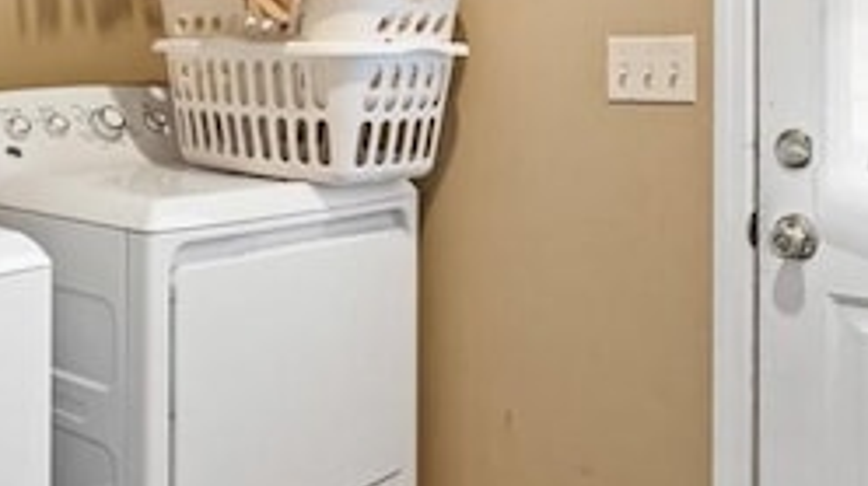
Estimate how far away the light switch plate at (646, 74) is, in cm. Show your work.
Edges: (604, 69), (698, 69)
Physical size ≈ 16.4 cm
Size in pixels = 698 - 604 = 94 px
Focal length ≈ 1140 px
Depth = focal length × physical size / size in pixels = 1140 × 16.4 / 94 = 198.9 cm
